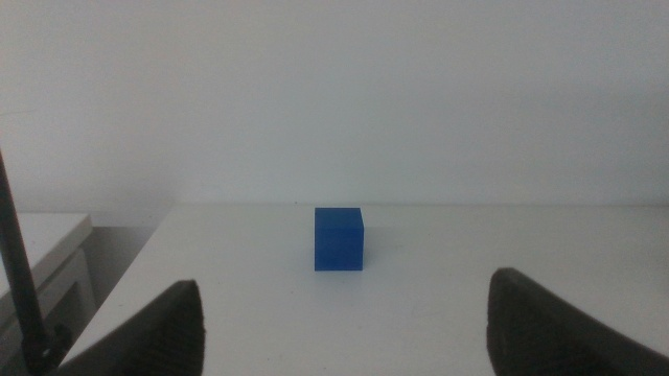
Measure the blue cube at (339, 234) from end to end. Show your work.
Actual span ≈ 6.8 cm
Endpoints: (339, 208), (339, 269)
Span in the image = 269 − 208 = 61 px
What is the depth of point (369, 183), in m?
0.64
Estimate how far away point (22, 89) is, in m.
0.59
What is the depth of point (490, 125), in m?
0.61
